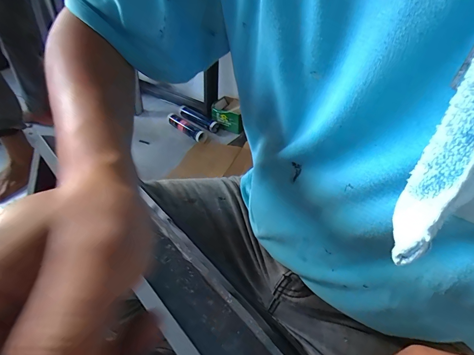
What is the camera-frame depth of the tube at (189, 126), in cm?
118.0
